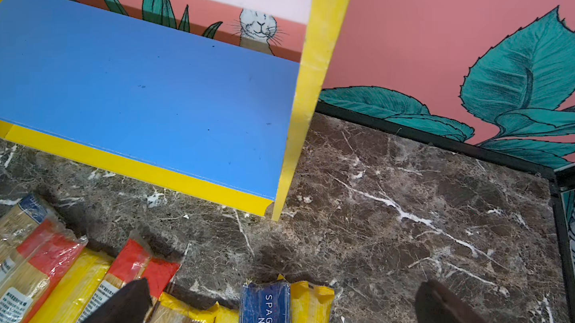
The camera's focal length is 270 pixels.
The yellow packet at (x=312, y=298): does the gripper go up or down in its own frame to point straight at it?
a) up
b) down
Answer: b
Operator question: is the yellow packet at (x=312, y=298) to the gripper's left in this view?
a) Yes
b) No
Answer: b
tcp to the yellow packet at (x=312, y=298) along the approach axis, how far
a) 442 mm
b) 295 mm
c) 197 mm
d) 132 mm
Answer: c
